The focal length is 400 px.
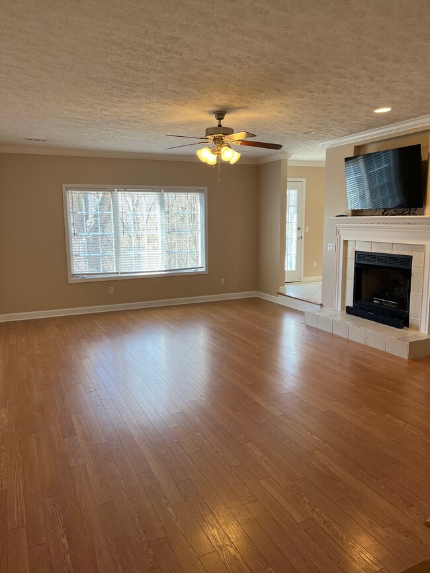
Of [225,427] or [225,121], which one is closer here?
[225,427]

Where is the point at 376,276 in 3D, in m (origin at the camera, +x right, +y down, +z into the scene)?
(2.23, -0.14, 5.55)

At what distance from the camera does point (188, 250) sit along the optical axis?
7578 millimetres

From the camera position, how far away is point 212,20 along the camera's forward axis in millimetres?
2229

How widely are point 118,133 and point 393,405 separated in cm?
447

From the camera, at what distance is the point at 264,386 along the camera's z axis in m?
3.81

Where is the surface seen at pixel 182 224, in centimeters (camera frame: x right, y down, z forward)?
(-61, -116, 745)

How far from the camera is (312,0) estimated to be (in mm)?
2035

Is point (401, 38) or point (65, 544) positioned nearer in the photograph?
point (65, 544)

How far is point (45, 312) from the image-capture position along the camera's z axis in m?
6.61

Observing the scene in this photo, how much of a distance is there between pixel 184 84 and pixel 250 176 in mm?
4721

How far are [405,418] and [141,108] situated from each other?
12.2 feet

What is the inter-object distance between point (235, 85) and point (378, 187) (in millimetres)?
2636

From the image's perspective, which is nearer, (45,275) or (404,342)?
(404,342)

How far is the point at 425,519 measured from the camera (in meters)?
2.10

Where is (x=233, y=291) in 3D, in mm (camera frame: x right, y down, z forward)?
(382, 107, 8117)

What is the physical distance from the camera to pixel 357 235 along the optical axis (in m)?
5.61

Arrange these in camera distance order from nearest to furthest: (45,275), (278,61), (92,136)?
(278,61), (92,136), (45,275)

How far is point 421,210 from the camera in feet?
15.8

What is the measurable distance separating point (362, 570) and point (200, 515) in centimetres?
82

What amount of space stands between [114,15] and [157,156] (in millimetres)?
4917

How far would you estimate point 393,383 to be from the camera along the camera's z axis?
3863mm

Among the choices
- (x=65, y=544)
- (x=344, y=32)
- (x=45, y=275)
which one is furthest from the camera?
(x=45, y=275)
